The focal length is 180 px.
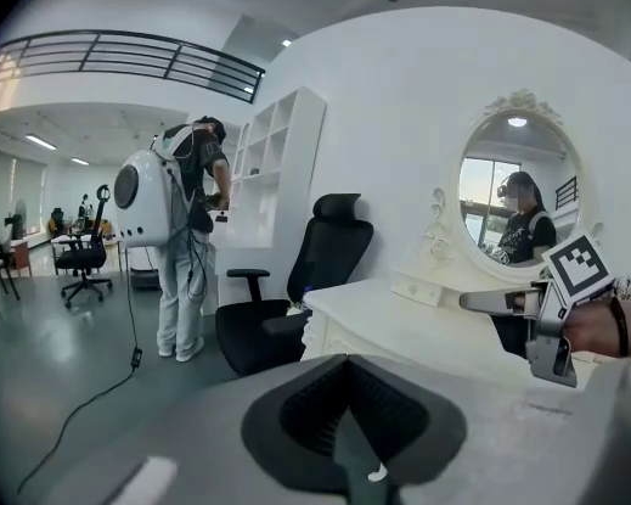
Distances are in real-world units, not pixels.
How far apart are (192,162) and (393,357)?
106.8 centimetres

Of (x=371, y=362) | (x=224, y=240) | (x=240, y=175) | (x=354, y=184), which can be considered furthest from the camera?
(x=240, y=175)

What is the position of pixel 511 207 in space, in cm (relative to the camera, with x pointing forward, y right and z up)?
(41.7, 66.6, 17.1)

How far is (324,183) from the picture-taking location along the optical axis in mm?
1213

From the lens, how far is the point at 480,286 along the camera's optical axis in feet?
1.52

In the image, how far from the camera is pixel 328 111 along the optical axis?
3.963 ft

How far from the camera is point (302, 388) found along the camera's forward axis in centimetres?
6.6

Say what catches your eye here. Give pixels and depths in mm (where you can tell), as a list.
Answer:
- white backpack [142, 208]
- black office chair [306, 278]: 1025 mm

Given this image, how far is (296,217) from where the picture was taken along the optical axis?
1.29m

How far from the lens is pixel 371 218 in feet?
3.02

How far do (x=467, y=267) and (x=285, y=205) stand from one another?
109.0 centimetres

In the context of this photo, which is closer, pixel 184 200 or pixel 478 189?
pixel 478 189

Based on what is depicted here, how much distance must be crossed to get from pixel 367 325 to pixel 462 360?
21.9cm

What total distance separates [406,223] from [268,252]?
2.741 ft

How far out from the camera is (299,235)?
1.33 m

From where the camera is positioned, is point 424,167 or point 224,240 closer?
point 424,167

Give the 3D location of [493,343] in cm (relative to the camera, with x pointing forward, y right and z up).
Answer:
(30.0, 43.9, -22.9)

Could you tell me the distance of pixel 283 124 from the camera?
1273mm
